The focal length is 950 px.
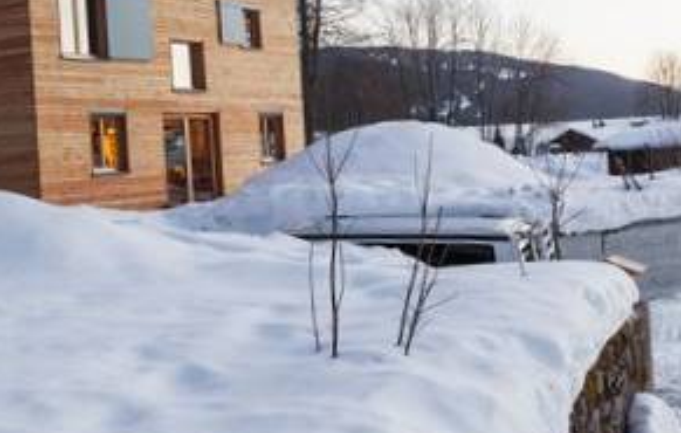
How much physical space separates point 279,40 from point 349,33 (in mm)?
14066

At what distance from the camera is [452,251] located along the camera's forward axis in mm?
10145

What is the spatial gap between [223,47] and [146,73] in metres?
2.48

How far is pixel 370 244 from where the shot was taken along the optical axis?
10652 mm

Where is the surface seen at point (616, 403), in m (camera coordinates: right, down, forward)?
(2.09, 1.41, 7.59)

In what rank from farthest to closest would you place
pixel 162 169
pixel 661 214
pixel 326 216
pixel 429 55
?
pixel 429 55 → pixel 162 169 → pixel 661 214 → pixel 326 216

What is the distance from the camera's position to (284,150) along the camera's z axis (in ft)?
67.4

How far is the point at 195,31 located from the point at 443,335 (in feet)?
43.8

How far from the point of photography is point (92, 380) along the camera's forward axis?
16.1 ft

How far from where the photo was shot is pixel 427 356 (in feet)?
17.5

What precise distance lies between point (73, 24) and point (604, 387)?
37.4 ft

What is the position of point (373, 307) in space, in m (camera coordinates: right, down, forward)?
(0.22, 0.63, 6.79)

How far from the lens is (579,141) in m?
66.7

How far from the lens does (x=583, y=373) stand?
6.23 m

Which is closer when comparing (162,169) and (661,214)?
(661,214)

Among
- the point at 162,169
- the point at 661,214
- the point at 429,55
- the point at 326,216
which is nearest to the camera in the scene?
the point at 326,216

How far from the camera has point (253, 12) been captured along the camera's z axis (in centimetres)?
1991

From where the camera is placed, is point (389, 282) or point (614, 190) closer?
point (389, 282)

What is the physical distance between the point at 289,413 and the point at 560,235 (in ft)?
28.9

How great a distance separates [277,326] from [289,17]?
15.6 meters

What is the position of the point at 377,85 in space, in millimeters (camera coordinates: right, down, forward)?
(2118, -7603, 54677)

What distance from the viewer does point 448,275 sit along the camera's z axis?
841 centimetres

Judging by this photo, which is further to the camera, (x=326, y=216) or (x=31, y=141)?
(x=31, y=141)
